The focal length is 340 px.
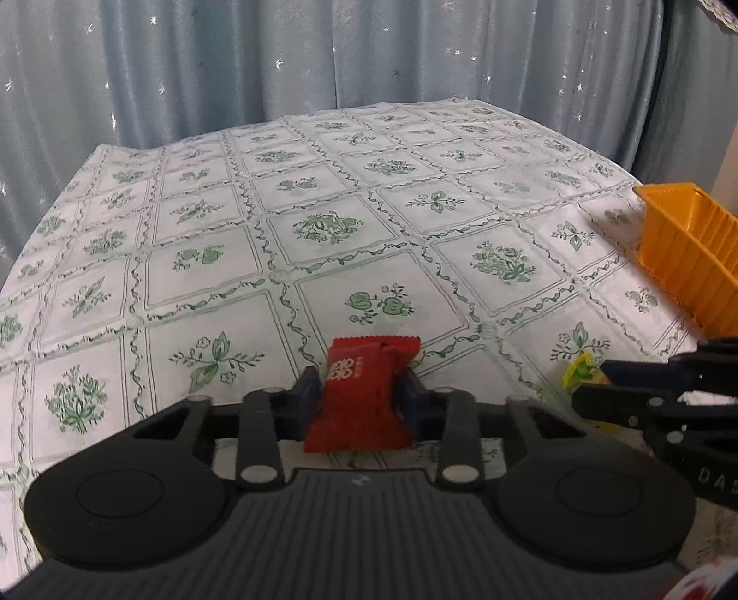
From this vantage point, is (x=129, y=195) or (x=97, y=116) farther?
(x=97, y=116)

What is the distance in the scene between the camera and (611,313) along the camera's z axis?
0.659 feet

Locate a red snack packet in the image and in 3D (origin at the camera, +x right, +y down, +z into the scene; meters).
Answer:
[365,383], at (0.002, 0.037, 0.135)

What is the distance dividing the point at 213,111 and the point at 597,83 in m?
1.202

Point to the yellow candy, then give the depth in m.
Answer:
(579, 369), 0.152 m

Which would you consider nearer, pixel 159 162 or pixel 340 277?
pixel 340 277

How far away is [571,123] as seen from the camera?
3.090ft

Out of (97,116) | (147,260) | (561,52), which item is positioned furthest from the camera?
(561,52)

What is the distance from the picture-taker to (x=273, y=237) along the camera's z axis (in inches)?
9.91

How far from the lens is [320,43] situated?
465mm

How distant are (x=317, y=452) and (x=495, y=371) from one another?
102 millimetres

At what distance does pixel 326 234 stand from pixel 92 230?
0.249 meters

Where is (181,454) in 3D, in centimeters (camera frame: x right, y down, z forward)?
(-3.9, 3.5, 6.2)

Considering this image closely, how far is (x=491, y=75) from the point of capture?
702 millimetres

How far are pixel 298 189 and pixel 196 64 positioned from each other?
389 millimetres

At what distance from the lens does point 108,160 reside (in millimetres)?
386

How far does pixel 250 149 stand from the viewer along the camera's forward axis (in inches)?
15.70

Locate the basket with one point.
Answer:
(683, 249)

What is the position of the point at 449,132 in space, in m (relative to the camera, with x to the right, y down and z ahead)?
(0.126, -0.225, 0.438)

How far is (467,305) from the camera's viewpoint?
0.206 metres
